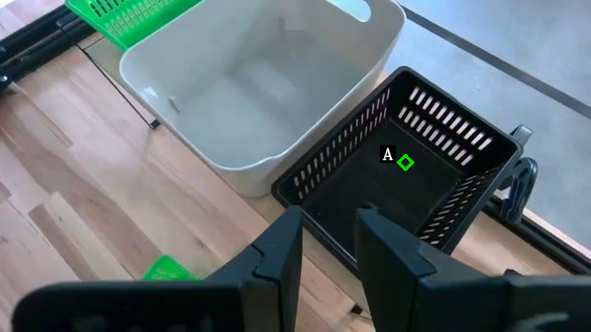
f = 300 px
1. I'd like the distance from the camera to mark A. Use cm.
26.4cm.
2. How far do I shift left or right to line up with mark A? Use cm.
Right 8.2cm.
